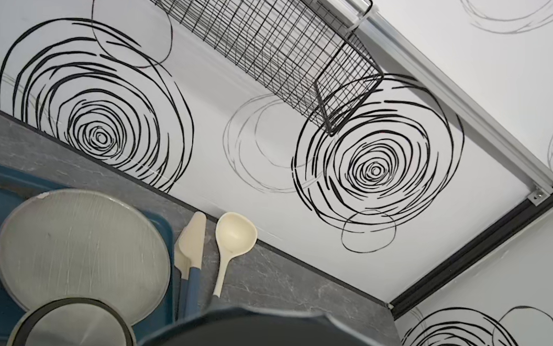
Q1. The spot at x=8, y=147 is how far from the camera? Reply in plain English.
A1. It's 50 centimeters away.

Q2. I want to know how far the spot at x=471, y=183 is from the spot at x=403, y=84. Reply in plain English.
A2. About 26 centimeters.

Q3. Looking at this photo, would you say the spot at x=81, y=247 is nearer to the camera than the spot at x=495, y=122?
A3. Yep.

